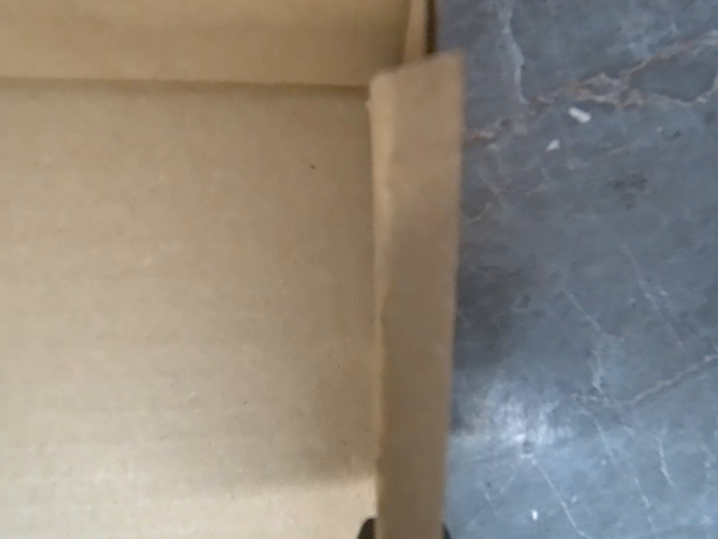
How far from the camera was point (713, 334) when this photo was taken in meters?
0.103

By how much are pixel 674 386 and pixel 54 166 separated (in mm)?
133

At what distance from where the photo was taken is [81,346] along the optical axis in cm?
10.1

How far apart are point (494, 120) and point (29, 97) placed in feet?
0.270

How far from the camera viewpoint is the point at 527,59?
93mm

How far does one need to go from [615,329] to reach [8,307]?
0.401 ft

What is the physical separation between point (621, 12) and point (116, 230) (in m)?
0.102

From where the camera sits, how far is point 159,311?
0.098 metres

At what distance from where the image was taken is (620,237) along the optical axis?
0.100 meters

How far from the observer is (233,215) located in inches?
3.65

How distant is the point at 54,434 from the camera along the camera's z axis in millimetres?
105

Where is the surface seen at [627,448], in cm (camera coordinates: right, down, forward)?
(6.4, 4.0, 11.2)

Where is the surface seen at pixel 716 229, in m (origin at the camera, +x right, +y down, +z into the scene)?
(0.076, -0.008, 0.097)

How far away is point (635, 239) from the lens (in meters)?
0.100

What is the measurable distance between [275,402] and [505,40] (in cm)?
8.1

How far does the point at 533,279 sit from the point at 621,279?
1.9 cm

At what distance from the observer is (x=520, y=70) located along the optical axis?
9.4 cm

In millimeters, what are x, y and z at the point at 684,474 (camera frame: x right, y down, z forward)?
(79, 46, 112)

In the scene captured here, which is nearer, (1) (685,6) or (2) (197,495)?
(1) (685,6)
